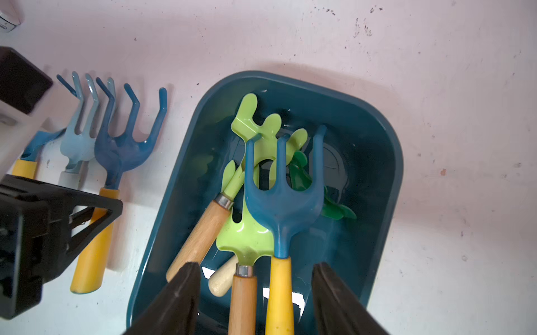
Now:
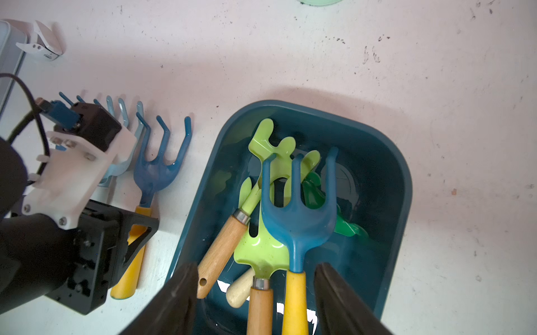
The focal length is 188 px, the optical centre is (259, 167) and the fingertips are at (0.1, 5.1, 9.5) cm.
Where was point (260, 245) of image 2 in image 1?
[244, 231]
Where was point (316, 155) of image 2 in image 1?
[303, 134]
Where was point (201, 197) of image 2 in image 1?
[177, 181]
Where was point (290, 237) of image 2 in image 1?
[275, 222]
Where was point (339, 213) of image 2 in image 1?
[326, 196]
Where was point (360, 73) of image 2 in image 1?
[350, 47]
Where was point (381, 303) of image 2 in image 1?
[369, 286]
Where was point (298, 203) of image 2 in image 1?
[284, 185]
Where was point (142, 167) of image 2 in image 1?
[107, 144]
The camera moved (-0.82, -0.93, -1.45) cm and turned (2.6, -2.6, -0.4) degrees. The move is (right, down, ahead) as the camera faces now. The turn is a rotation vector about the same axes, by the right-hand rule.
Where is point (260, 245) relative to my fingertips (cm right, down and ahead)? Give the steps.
Same point in image 1: (244, 231)
Lens distortion: small
Corrected for the turn = (244, 231) rotated by (-2.6, 2.6, 0.4) degrees = (252, 240)
Shift in x = 252 − 260 = -8 px, too small to triangulate
Depth ≈ 20.2 cm
Right of the camera ≈ 0.1 cm
Down from the camera ≈ 7.8 cm
Offset = (right, down, depth) − fingertips = (0.1, 7.8, 20.2) − (0.1, 5.1, 9.5) = (0.0, 2.7, 10.7) cm
Is that point where the fingertips would close? no
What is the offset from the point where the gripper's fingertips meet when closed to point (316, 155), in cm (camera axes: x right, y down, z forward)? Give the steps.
Same point in image 1: (303, 134)
Lens distortion: small, but non-square pixels can throw off triangulation
Depth ≈ 19.4 cm
Right of the camera = (x − centre x) × depth / focal length = (316 − 259) × 19.4 / 188 = 5.9 cm
Down from the camera = (y − centre y) × depth / focal length = (155 − 167) × 19.4 / 188 = -1.2 cm
Offset = (right, down, depth) − fingertips = (5.9, -1.2, 19.4) − (0.1, 5.1, 9.5) = (5.8, -6.3, 9.9) cm
Is that point where the fingertips would close? no
